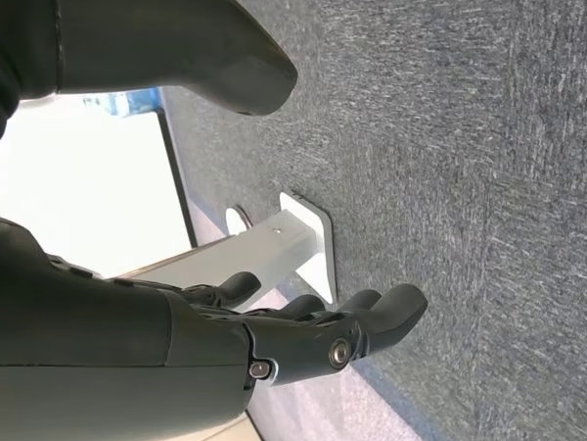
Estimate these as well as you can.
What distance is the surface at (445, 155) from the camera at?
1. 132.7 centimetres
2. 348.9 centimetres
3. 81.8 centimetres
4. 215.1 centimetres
3.
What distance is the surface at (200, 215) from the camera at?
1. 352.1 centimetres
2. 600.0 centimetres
1.
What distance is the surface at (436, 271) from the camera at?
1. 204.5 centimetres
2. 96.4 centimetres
2.
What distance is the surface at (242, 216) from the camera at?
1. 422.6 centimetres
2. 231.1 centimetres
2.
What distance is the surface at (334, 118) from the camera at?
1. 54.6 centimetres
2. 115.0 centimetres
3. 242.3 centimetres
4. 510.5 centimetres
2.
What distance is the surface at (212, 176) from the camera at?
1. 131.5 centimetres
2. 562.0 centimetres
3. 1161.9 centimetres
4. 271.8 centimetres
4.
